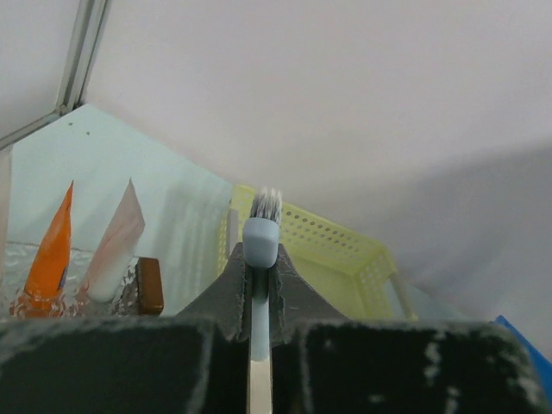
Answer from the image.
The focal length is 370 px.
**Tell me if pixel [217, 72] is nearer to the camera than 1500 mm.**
yes

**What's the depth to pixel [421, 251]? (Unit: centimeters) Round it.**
74 cm

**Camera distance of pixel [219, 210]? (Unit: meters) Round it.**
0.62 m

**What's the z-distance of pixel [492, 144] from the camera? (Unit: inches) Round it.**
24 in

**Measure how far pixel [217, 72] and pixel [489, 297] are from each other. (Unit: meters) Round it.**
0.71 m

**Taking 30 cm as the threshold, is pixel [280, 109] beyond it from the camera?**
yes

